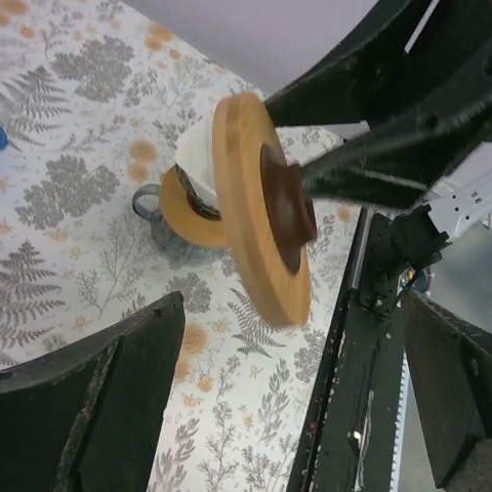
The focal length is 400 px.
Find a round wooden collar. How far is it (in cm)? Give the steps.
Pixel: (206, 233)
Edges: (160, 183), (216, 247)
Size in pixels = √((216 − 160)² + (247 − 183)²) = 85 px
Real size ≈ 9.8 cm
Distance from the camera = focal length × real size ÷ size in pixels = 400 × 9.8 ÷ 85 = 46.1 cm
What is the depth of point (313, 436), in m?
0.519
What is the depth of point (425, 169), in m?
0.213
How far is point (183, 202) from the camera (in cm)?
46.2
